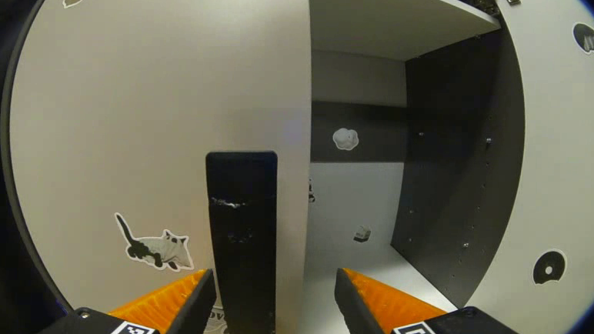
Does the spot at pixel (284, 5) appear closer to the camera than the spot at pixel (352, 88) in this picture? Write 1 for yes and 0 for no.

1

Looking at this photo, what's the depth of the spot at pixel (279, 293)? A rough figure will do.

15 cm

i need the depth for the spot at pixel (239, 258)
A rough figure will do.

10 cm

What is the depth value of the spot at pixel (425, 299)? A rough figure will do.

30 cm

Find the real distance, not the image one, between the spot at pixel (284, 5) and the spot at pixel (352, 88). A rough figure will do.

35 cm

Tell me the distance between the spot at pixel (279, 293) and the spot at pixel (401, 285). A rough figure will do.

31 cm

